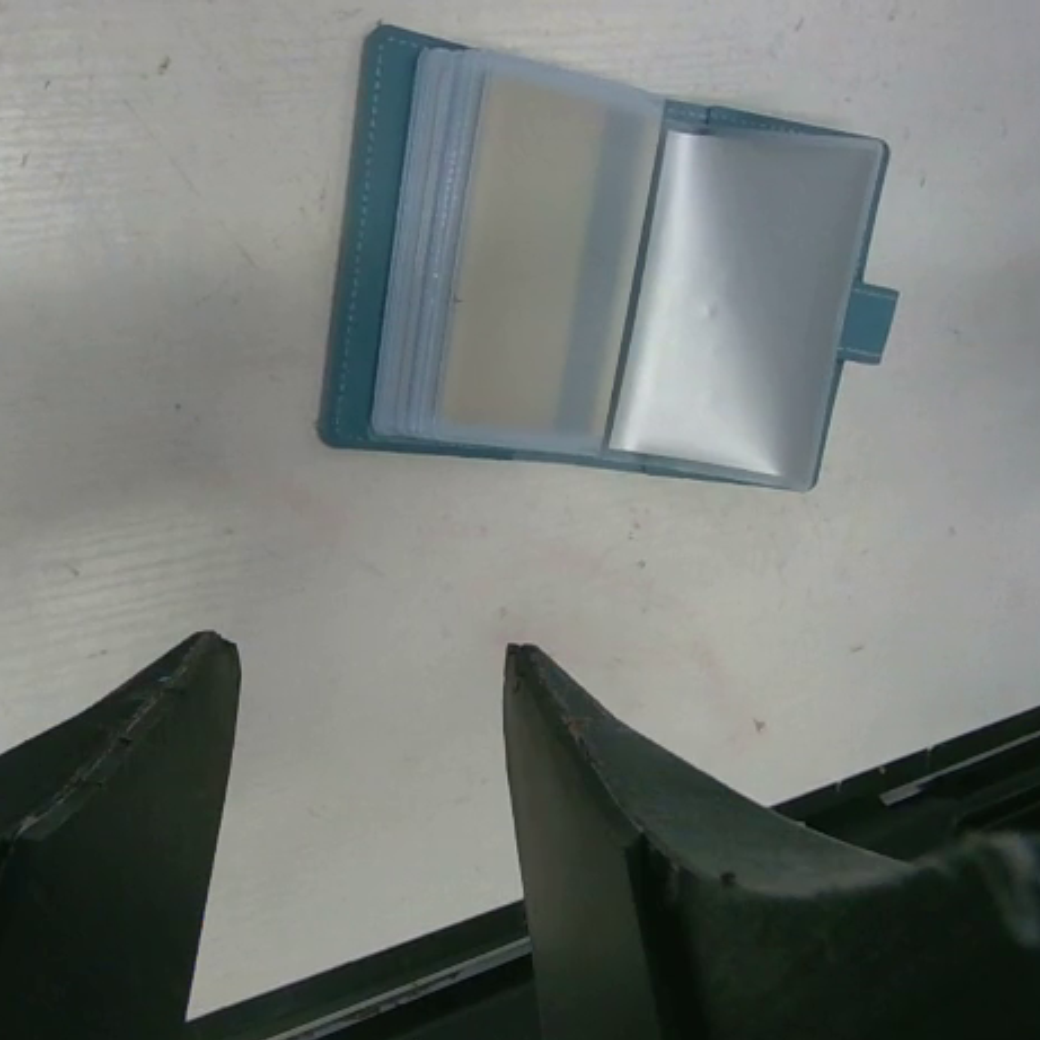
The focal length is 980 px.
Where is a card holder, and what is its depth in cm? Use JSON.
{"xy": [605, 314], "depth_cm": 26.8}
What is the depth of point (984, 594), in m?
0.387
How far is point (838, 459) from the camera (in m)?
0.337
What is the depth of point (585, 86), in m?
0.244
